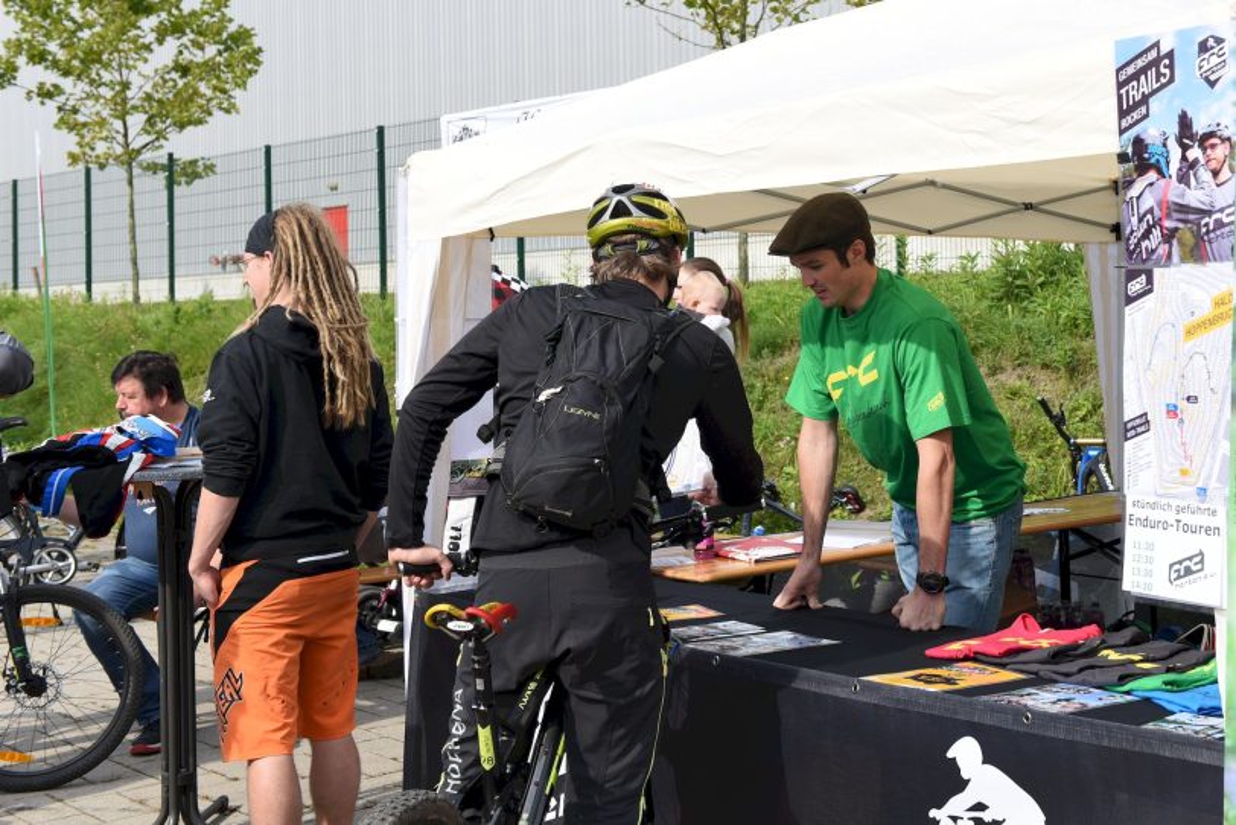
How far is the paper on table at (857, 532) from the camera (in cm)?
593.0
